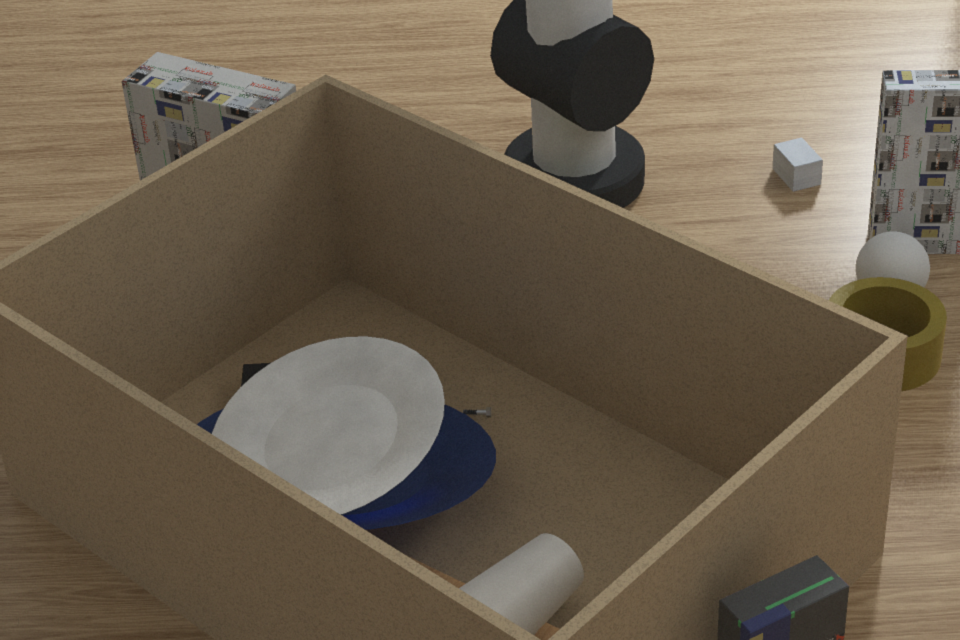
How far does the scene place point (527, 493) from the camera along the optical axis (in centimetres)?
160.2

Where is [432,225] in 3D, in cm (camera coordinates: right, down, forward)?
(-4.2, -8.3, 171.2)

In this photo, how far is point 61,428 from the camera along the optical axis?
1496mm

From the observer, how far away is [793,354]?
1475mm

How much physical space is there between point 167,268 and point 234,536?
35.2 cm

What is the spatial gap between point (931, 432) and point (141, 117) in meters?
0.757

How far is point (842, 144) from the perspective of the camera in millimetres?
1997

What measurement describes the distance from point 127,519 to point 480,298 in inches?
15.40

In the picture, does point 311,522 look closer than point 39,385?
Yes

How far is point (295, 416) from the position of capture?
1.557 metres

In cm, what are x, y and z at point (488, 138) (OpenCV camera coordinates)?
(0.9, -19.1, 203.8)

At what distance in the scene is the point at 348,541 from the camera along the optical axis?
4.162 feet

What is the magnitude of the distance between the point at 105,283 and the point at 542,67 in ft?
1.571

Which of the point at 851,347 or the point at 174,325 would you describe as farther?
the point at 174,325

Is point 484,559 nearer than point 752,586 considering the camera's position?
No

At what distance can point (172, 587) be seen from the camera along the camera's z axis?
59.07 inches

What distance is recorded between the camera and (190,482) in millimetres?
1387
